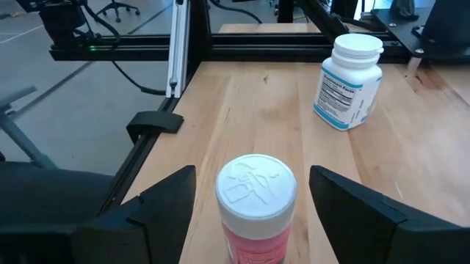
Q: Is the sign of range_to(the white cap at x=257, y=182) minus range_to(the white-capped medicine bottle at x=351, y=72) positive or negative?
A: negative
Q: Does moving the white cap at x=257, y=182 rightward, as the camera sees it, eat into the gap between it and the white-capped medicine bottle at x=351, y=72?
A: yes
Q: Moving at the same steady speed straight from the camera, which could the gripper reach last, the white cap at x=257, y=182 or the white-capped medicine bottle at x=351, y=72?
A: the white-capped medicine bottle
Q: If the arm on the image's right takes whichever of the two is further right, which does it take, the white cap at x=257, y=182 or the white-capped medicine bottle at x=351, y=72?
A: the white-capped medicine bottle
